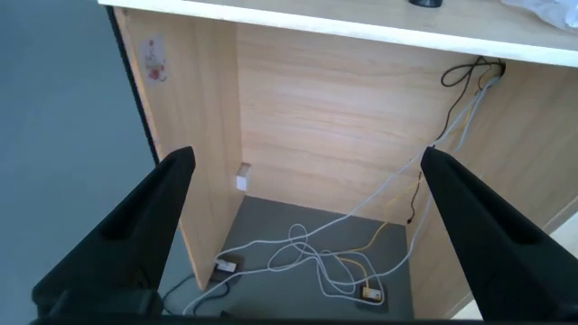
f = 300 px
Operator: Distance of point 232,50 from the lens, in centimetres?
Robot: ~90 cm.
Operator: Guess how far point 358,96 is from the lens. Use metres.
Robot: ~0.96 m.
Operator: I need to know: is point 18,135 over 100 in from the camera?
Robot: No.
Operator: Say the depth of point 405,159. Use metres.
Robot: ~1.08 m.
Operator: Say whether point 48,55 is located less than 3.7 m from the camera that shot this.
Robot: Yes.
